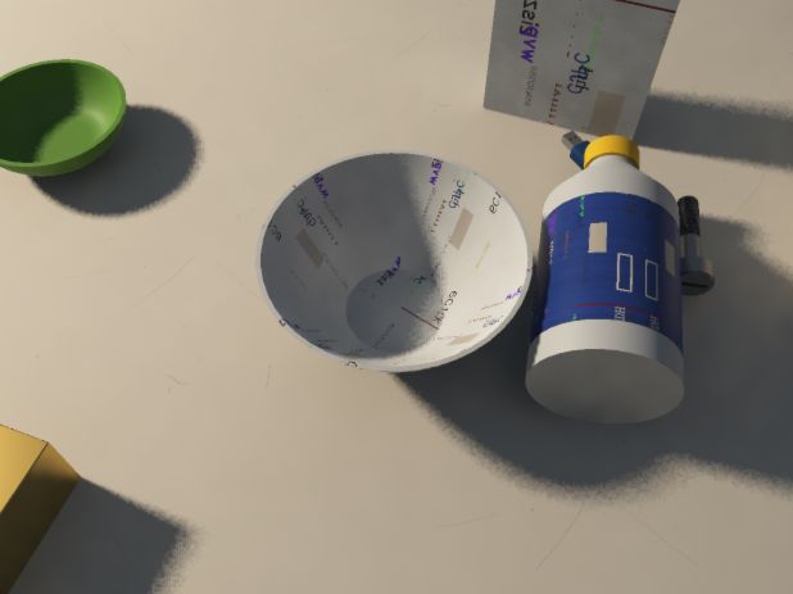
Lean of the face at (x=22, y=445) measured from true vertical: 90°
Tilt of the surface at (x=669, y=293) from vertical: 48°
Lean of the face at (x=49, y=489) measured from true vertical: 0°
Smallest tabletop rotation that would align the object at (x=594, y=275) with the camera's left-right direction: 79°
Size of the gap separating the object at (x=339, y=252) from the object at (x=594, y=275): 10 millimetres
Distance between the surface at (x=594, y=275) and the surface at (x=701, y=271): 91 millimetres
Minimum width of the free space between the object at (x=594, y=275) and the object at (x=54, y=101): 252 millimetres
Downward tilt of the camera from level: 56°
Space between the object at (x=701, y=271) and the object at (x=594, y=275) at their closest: 9 millimetres
